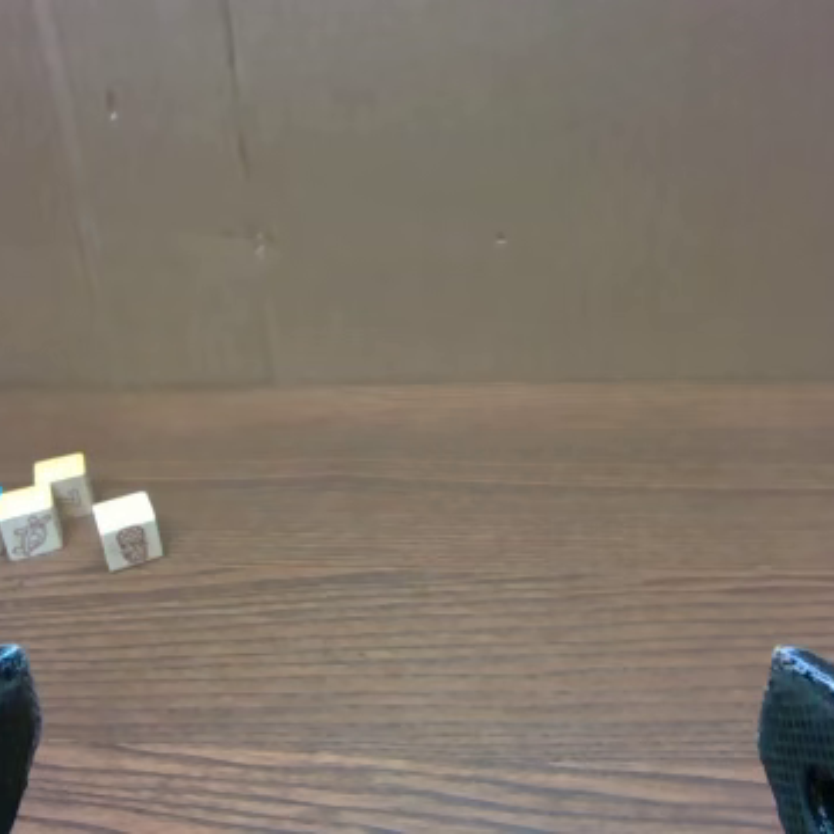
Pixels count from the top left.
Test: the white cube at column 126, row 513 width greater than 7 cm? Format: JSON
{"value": false}
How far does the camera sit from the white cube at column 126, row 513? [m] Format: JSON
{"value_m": 0.423}
